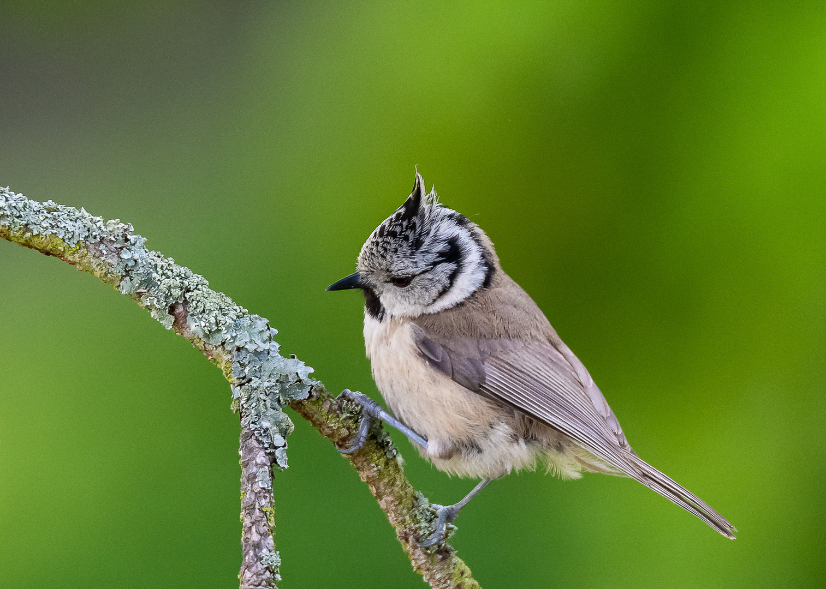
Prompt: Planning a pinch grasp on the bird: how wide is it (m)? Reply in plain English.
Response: The bird is roughly 0.052 metres across.

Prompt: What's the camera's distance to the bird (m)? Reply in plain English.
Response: Relative to the camera, the bird sits at a depth of 0.242 metres.

